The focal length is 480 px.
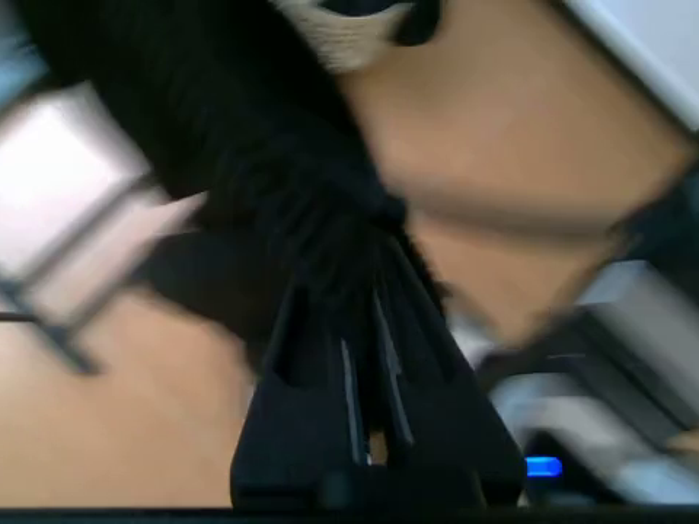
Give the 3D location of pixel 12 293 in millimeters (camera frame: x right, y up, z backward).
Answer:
(-814, -76, -1075)

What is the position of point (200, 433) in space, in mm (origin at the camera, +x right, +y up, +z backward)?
(-371, -423, -1140)

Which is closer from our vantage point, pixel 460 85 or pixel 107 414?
pixel 107 414

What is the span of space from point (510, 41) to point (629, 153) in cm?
50.0

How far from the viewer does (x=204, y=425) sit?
1145mm

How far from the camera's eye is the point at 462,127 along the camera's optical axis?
4.615ft

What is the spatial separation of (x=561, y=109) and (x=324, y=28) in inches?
31.62

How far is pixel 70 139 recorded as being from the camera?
116.2 cm

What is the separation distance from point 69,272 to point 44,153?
12.41 inches

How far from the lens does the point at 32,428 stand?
106.5cm

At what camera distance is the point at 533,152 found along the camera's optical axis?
1.441 metres

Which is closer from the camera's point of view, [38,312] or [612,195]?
[38,312]

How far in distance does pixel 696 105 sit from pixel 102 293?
5.891 ft

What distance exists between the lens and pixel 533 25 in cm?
150.6

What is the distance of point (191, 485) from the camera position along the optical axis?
1116 mm

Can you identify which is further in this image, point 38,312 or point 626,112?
point 626,112

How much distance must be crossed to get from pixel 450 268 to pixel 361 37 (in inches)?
25.29

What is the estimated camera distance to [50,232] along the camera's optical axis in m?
1.125

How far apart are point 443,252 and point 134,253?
32.33 inches

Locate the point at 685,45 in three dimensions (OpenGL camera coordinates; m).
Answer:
(0.944, 0.612, -1.409)

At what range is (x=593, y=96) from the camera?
4.946ft
